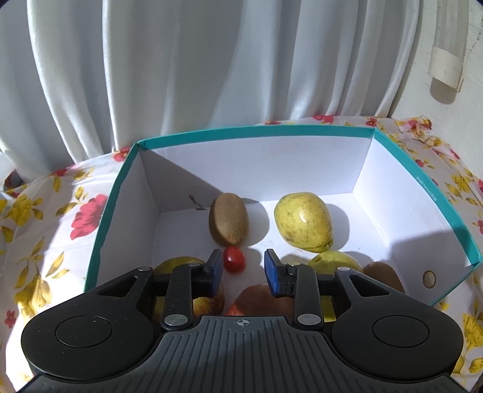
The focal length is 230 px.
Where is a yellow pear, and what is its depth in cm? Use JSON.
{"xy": [302, 216], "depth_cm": 20.8}
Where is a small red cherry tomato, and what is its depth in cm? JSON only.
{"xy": [234, 258], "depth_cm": 20.7}
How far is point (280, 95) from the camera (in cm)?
42.8
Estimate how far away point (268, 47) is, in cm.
33.8
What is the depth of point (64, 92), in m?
0.242
